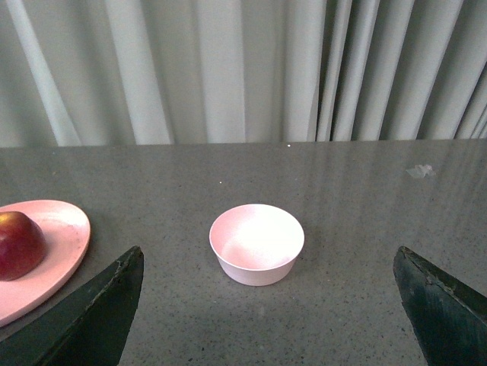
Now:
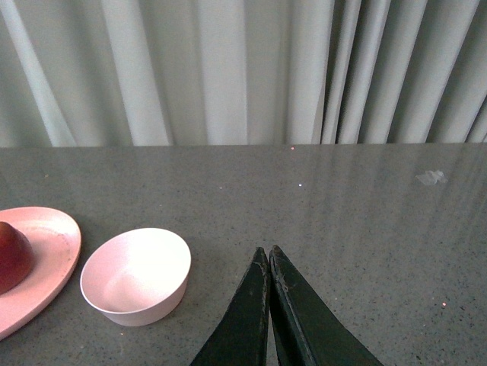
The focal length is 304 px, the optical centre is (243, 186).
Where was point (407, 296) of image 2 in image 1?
[394, 277]
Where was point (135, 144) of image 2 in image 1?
[137, 143]
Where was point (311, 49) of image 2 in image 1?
[305, 51]
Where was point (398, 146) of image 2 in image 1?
[389, 142]
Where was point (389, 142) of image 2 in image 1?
[381, 139]
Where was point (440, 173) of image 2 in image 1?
[429, 167]
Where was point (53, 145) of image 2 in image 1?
[59, 144]
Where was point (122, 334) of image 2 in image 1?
hidden
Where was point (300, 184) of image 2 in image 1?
[296, 179]
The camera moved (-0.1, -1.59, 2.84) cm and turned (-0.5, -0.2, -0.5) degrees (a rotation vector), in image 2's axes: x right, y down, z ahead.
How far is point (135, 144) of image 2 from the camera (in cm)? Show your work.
Match in image 1: (137, 143)
Lens distortion: small
Corrected for the turn = (137, 143) rotated by (0.5, 0.2, 0.5) degrees = (138, 139)
Disparity in y = 139 - 144 = -5 px, too small to triangulate
Depth ≈ 68.4 cm
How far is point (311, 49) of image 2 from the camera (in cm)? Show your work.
Match in image 1: (305, 51)
Lens distortion: small
Corrected for the turn = (305, 51) rotated by (0.5, 0.2, 0.5) degrees = (308, 48)
Disparity in x = 308 - 311 = -3 px, too small to triangulate
Depth ≈ 56.3 cm
